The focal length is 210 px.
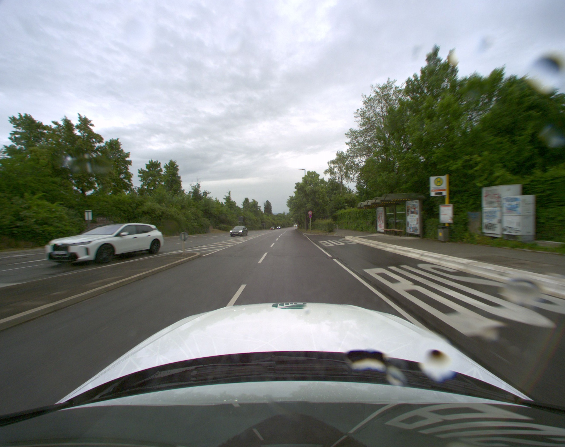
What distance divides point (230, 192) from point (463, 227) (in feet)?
207

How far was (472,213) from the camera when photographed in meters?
9.35

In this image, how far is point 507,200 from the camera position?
26.0 feet

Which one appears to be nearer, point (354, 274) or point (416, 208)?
point (354, 274)

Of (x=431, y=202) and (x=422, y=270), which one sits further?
(x=431, y=202)

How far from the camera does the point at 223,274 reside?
20.8ft

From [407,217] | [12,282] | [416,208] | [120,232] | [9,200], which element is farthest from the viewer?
[9,200]

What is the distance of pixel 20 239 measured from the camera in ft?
46.9

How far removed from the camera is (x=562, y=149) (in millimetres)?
9684

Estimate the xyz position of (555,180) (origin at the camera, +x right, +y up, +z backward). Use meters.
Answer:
(9.04, 1.39, -7.12)

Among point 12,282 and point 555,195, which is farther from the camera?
point 555,195

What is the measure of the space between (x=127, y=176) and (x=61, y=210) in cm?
2690

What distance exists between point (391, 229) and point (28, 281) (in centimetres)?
1866

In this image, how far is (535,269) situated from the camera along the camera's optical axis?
4663 mm

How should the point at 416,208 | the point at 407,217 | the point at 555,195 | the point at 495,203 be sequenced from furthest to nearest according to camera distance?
the point at 407,217
the point at 416,208
the point at 495,203
the point at 555,195

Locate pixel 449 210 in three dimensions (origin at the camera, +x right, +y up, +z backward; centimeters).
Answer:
(902, 66, -1171)

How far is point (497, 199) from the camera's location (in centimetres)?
832

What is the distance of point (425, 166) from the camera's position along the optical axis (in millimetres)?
11358

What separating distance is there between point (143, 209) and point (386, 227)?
28906 millimetres

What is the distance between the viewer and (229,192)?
2609 inches

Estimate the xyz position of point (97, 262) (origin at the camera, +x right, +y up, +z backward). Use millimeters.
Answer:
(-7652, -1594, -8545)

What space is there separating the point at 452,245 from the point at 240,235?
25.4 metres

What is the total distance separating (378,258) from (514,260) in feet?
12.3
